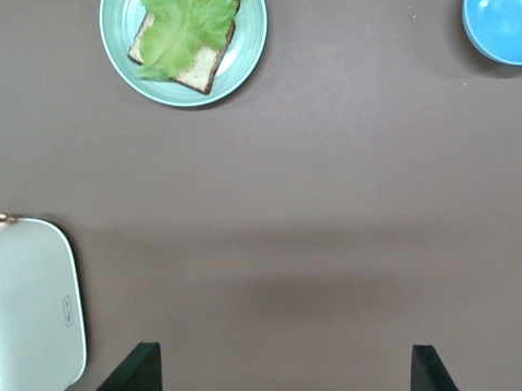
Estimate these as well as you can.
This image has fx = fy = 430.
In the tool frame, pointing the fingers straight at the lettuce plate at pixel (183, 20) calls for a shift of 14 cm left and 23 cm up.
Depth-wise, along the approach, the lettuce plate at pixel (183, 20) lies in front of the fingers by 34 cm.
